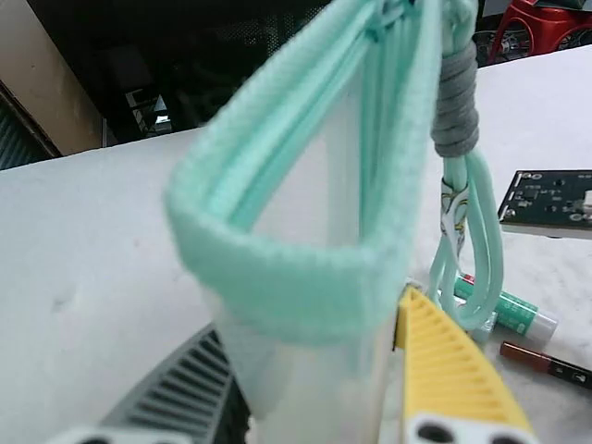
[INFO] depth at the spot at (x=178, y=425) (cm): 8
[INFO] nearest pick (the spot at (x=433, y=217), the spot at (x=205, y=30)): spot at (x=433, y=217)
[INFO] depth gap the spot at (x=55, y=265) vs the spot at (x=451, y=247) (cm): 15
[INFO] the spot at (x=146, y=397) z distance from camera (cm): 9
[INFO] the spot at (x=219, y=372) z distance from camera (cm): 9
